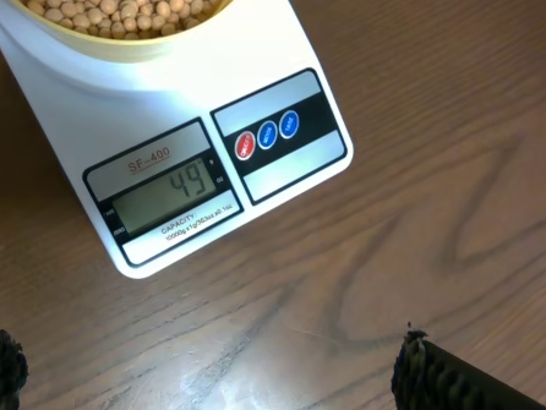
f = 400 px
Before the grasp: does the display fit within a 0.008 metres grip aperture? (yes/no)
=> No.
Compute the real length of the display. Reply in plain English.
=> Roughly 0.050 metres at its longest.
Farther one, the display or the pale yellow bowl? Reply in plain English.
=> The display, by depth.
